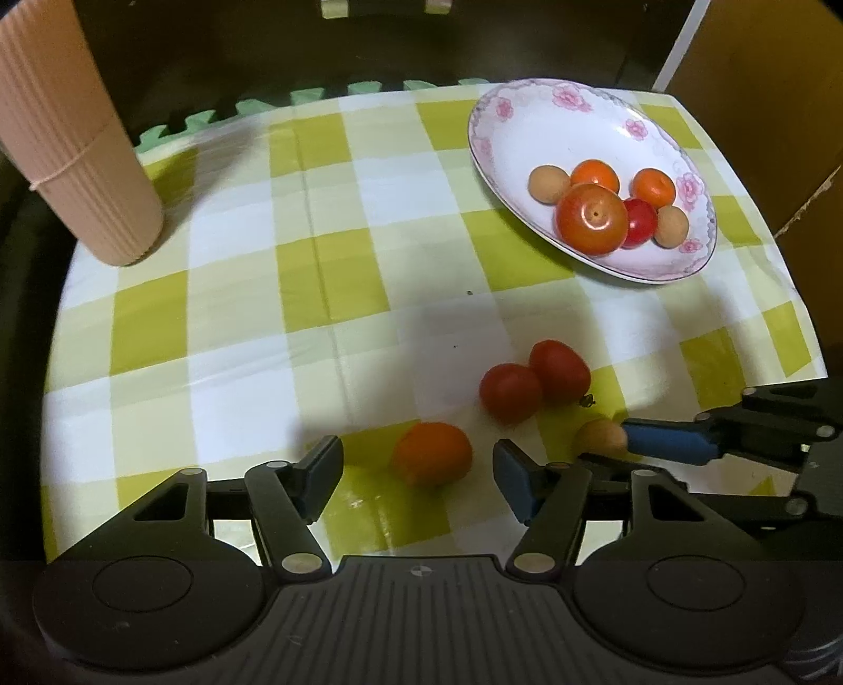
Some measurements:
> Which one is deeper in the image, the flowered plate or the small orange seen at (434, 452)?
Farther: the flowered plate
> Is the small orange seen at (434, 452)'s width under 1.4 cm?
nope
